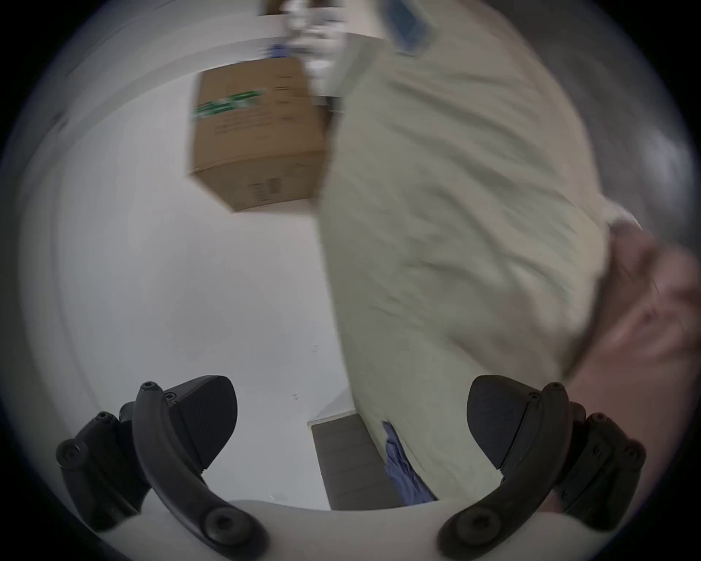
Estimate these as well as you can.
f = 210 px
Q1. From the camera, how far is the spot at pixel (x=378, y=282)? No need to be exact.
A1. 0.51 metres

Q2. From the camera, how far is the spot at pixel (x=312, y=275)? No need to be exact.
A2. 1.23 metres

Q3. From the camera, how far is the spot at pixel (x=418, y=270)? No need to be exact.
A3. 0.34 metres

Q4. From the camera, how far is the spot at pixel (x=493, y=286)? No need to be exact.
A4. 0.20 metres

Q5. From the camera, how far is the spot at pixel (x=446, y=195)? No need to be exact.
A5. 0.24 metres

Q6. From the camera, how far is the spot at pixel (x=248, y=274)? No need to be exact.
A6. 1.12 metres

